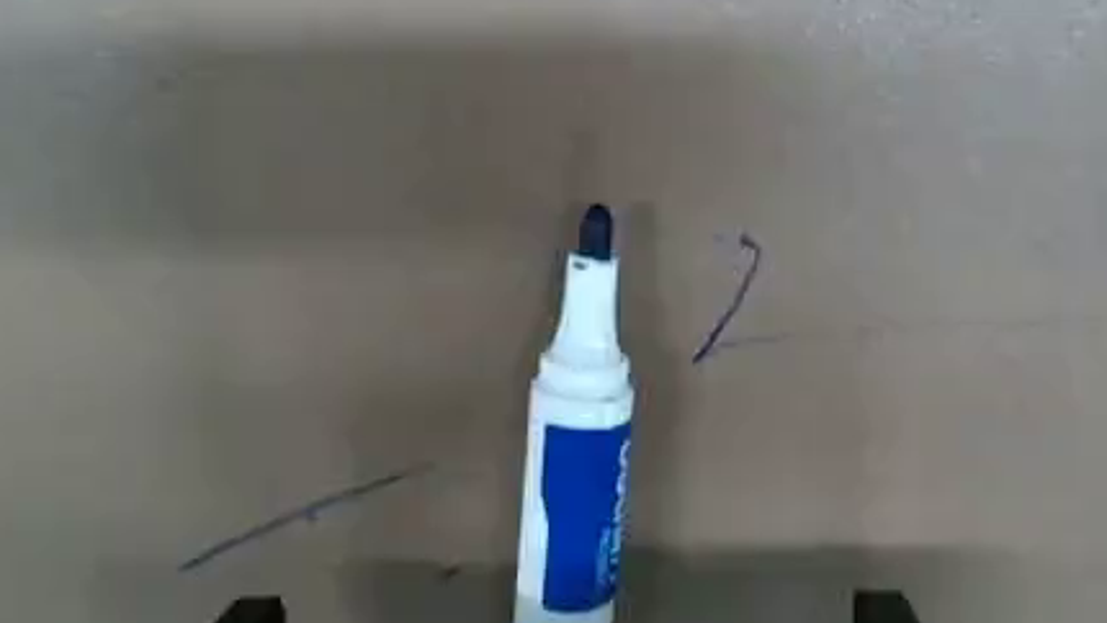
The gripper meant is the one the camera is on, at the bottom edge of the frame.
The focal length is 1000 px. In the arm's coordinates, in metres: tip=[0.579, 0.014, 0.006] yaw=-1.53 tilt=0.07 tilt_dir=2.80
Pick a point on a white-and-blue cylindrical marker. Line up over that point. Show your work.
White-and-blue cylindrical marker: pixel (575, 585)
Going straight down, the gripper lands at: (579, 603)
Error right in the image: about 0.000 m
Error up in the image: about 0.009 m
Image right, in the arm's axes = (cos(yaw), sin(yaw)) = (cos(-1.53), sin(-1.53)) = (0.041, -0.999)
Image up, in the arm's axes = (-sin(yaw), cos(yaw)) = (0.999, 0.041)
Move = error right * image right + error up * image up = 0.000 * (0.041, -0.999) + 0.009 * (0.999, 0.041) = (0.009, 0.000) m
New position = tip + move = (0.579, 0.014) + (0.009, 0.000) = (0.588, 0.014) m
Length of the move = sqrt(0.009^2 + 0.000^2) = 0.009 m
Lined up already (within 0.02 m)? 0.009 < 0.02, so yes
